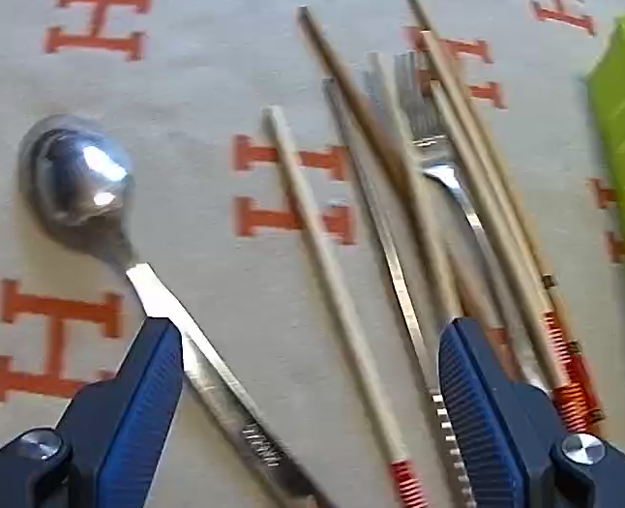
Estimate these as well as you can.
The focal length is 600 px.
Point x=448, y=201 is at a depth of 9.9 inches.
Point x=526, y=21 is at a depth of 12.2 inches.
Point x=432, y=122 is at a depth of 10.4 inches.
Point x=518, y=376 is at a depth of 9.1 inches.
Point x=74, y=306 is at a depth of 8.0 inches.
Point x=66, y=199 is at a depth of 8.1 inches.
